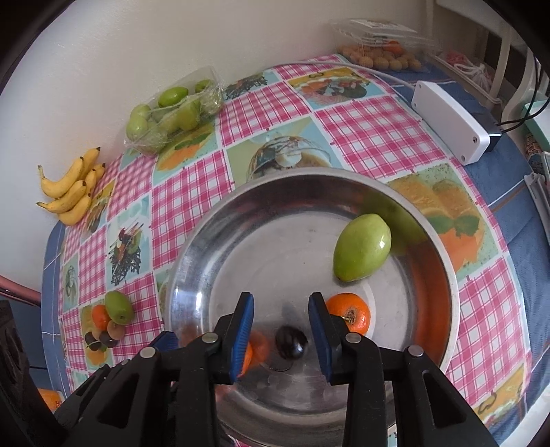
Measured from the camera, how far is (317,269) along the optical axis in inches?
6.85

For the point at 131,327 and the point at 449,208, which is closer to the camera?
the point at 449,208

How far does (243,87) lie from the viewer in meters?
0.302

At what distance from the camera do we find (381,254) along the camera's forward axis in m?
0.133

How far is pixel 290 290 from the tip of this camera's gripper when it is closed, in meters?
0.046

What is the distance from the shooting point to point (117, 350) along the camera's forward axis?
20.0 cm

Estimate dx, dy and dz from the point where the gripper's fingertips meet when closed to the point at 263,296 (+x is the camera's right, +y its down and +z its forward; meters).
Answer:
(-0.014, 0.010, 0.049)

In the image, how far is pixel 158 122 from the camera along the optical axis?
269mm

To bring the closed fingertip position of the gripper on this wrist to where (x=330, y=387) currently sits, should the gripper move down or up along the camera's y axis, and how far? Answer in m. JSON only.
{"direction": "down", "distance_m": 0.082}

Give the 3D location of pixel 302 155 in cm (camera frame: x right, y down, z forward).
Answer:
(2.5, -9.4, 21.4)

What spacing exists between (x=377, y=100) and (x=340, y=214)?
0.189 metres

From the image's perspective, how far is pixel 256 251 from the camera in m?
0.191

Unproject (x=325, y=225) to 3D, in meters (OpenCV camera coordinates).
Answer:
(0.040, -0.015, 0.182)

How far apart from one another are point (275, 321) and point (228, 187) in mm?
150

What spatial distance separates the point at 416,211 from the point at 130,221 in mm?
350

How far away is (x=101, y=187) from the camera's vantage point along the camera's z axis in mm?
344

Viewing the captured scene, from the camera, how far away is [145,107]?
264 millimetres

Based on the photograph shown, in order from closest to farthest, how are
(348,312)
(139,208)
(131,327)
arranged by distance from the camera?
(348,312) < (131,327) < (139,208)

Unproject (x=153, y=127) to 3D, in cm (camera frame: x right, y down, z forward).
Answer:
(-19.1, -17.5, 24.3)

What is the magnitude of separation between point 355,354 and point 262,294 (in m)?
0.120

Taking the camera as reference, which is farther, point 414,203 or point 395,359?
point 414,203

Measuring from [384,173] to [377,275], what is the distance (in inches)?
4.07

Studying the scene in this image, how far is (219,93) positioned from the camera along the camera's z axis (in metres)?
0.252

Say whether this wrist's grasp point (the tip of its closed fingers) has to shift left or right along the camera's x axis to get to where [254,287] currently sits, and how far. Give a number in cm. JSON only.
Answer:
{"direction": "left", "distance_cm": 2.2}

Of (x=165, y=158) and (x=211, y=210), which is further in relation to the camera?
(x=165, y=158)

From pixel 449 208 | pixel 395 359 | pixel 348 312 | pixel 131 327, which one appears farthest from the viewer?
pixel 131 327

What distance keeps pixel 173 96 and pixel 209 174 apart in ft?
0.592
